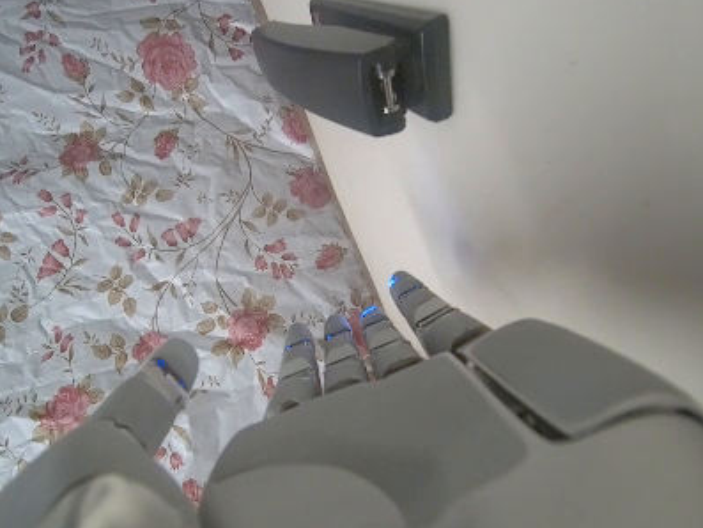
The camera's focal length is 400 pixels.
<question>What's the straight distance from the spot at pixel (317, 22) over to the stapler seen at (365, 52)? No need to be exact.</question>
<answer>about 130 millimeters</answer>
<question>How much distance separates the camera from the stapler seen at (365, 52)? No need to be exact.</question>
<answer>about 164 millimeters</answer>
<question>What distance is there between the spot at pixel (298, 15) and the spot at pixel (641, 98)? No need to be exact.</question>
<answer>about 323 millimeters</answer>
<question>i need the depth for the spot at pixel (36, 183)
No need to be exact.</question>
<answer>about 532 millimeters</answer>
